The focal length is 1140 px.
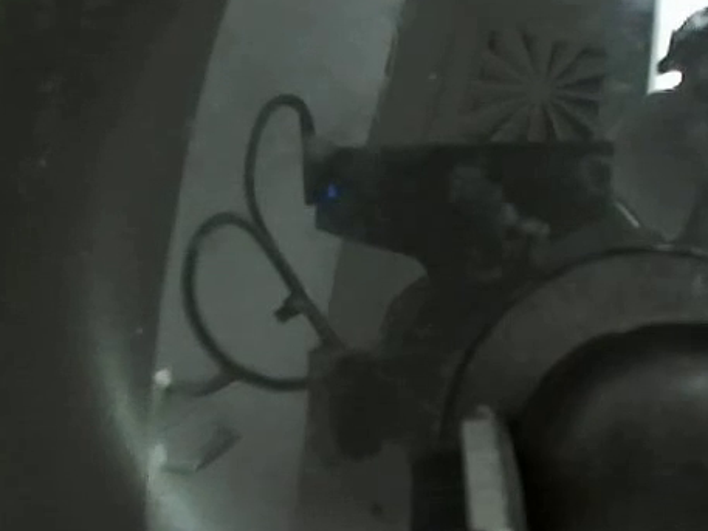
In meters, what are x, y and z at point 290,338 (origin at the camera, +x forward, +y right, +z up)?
(0.220, -0.012, -0.014)

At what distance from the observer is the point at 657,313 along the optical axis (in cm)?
17.7

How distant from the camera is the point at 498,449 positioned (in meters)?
0.151

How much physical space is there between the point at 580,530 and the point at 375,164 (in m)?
0.085

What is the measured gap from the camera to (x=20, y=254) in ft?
0.728

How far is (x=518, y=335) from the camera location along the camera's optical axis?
183 millimetres

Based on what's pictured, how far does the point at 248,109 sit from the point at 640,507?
0.109 m

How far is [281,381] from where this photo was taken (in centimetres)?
22.0

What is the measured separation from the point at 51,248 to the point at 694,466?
0.128m

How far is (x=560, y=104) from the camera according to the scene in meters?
0.212

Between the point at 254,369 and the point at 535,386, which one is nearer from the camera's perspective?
the point at 535,386

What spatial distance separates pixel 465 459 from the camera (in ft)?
0.499

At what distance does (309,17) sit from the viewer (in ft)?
0.723

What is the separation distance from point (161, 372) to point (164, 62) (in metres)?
0.059

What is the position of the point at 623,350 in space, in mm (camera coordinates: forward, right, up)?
(166, 40, -13)

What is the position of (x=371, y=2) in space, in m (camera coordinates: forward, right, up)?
(0.218, 0.004, 0.049)

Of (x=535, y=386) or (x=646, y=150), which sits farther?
(x=646, y=150)

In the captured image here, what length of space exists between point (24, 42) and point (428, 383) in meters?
0.095

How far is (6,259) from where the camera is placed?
22.1 cm

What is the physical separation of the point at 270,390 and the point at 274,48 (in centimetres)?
6.5
